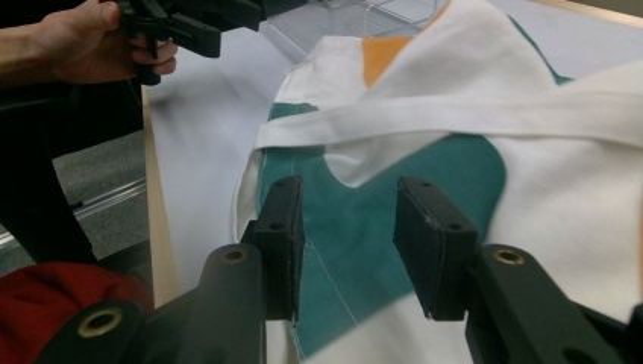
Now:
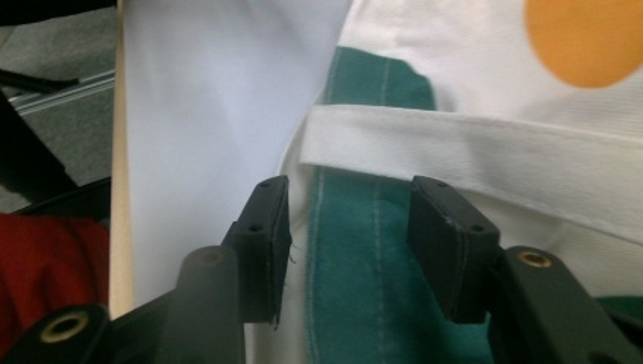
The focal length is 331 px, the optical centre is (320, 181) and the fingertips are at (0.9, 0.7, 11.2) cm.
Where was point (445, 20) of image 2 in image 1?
[327, 84]
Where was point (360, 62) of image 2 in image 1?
[285, 108]
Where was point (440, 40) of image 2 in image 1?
[326, 92]
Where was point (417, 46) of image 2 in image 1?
[315, 96]
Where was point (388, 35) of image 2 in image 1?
[300, 94]
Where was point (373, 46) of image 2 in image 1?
[292, 100]
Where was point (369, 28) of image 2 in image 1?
[290, 93]
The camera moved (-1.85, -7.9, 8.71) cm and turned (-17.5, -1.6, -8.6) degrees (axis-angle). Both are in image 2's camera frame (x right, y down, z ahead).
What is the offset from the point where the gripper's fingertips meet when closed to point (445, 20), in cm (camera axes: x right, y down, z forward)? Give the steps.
In image 1: (327, 84)
Lens distortion: small
Corrected for the turn = (327, 84) rotated by (17.5, 1.6, 8.6) degrees = (363, -37)
Parallax in x = 363 − 445 = -82 px
Pixels from centre = 363 − 320 = 43 px
Depth = (focal length × move right − pixels from centre × move ahead) / parallax = (331 × (-1.85) − 43 × 8.71) / (-82) = (-612.35 − 374.53) / (-82) = -986.88 / (-82) = 12.0 cm
Right of the camera = (x − centre x) × depth / focal length = (445 − 320) × 12.0 / 331 = 4.5 cm
Down from the camera = (y − centre y) × depth / focal length = (20 − 181) × 12.0 / 331 = -5.8 cm
Offset = (right, down, depth) − fingertips = (4.5, -5.8, 12.0) − (0.9, 0.7, 11.2) = (3.6, -6.5, 0.8) cm
Would closing now pinch that exact spot? no
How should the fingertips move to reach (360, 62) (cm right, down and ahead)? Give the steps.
In image 1: (285, 108)
Lens distortion: small
Corrected for the turn = (285, 108) rotated by (17.5, 1.6, 8.6) degrees = (311, -13)
Parallax in y = -13 − 62 = -75 px
Pixels from centre = -13 − 181 = -194 px
Depth = (focal length × move down − pixels from centre × move ahead) / parallax = (331 × (-7.9) − (-194) × 8.71) / (-75) = (-2614.9 − (-1689.74)) / (-75) = -925.16 / (-75) = 12.3 cm
Right of the camera = (x − centre x) × depth / focal length = (360 − 320) × 12.3 / 331 = 1.5 cm
Down from the camera = (y − centre y) × depth / focal length = (62 − 181) × 12.3 / 331 = -4.4 cm
Offset = (right, down, depth) − fingertips = (1.5, -4.4, 12.3) − (0.9, 0.7, 11.2) = (0.6, -5.1, 1.1) cm
Would closing now pinch that exact spot? no
